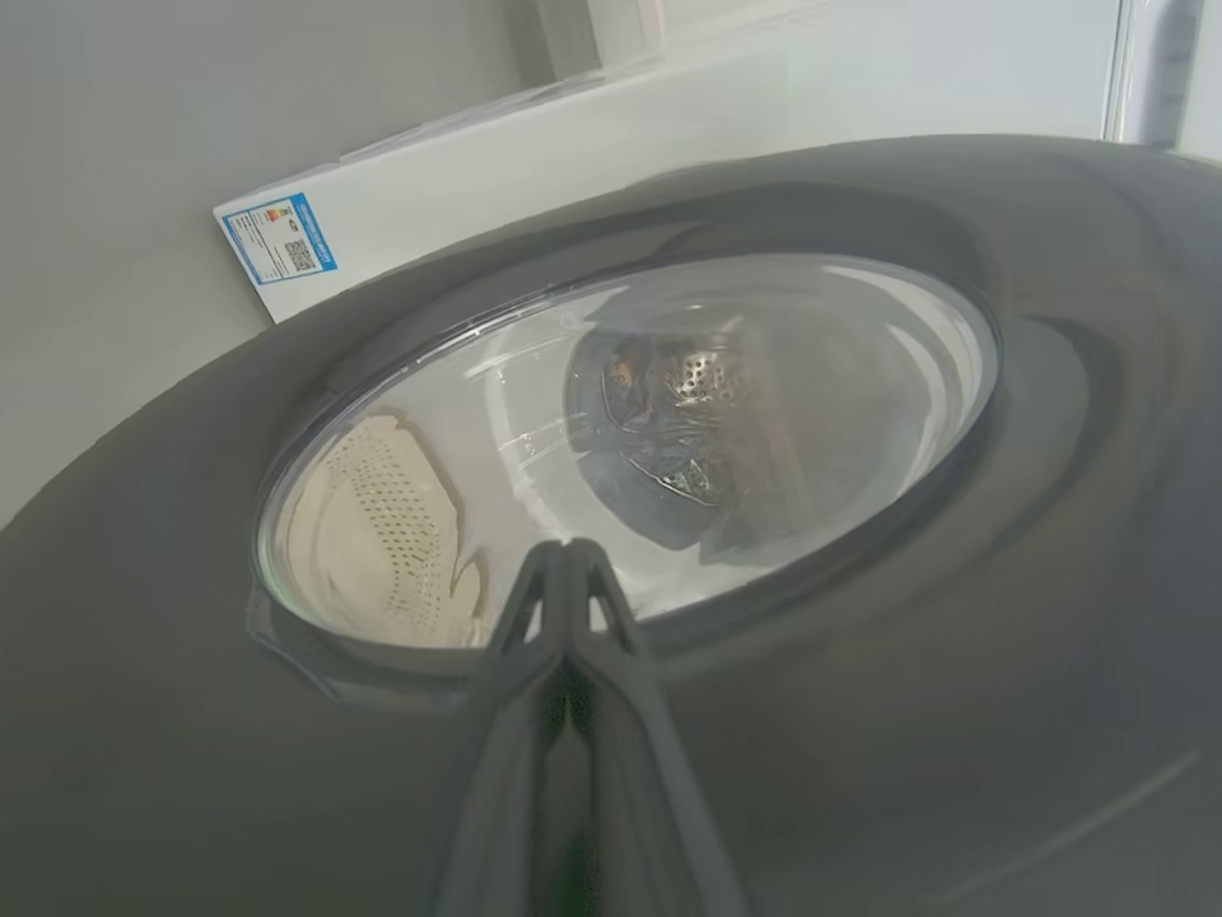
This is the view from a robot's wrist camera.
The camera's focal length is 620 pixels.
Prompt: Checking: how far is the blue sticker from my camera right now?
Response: 56.5 centimetres.

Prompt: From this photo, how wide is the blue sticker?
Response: 6.9 centimetres.

